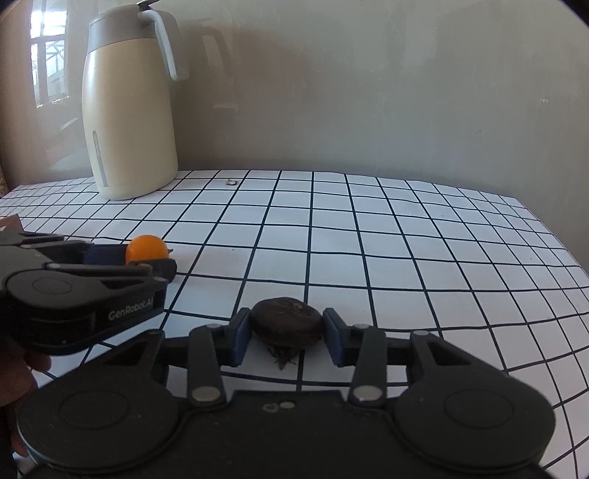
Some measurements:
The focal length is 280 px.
(1) To make the dark round fruit at x=283, y=321 bump the yellow fruit at x=146, y=247 by a sideways shove, should the shove go rightward or leftward, as the camera sees it?
(1) leftward
(2) rightward
Solution: 1
(2) If the photo were cut vertically halfway between the dark round fruit at x=283, y=321 and the yellow fruit at x=146, y=247, would the yellow fruit at x=146, y=247 be on the right or left piece?
(1) right
(2) left
Solution: 2
(3) Is it correct to say that the dark round fruit at x=283, y=321 sits nearer to the camera than the yellow fruit at x=146, y=247?
(1) yes
(2) no
Solution: 1
